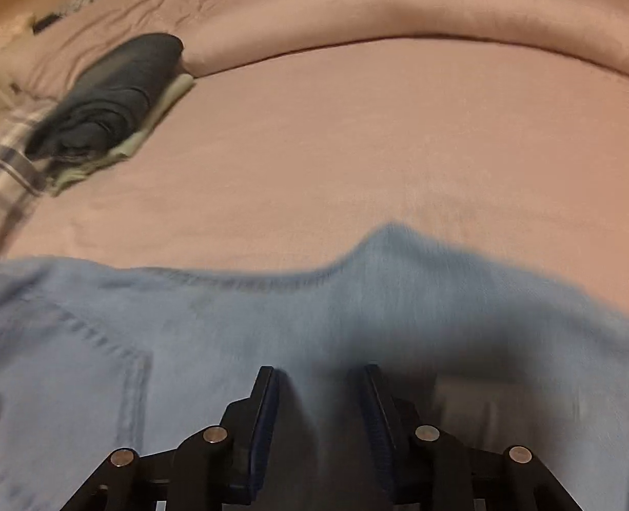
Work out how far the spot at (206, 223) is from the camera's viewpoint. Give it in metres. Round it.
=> 0.17 metres
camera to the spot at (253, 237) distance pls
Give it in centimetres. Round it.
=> 15 centimetres
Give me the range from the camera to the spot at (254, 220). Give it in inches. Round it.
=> 6 inches
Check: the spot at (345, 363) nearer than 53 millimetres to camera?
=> no
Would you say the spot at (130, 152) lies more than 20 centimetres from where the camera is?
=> yes
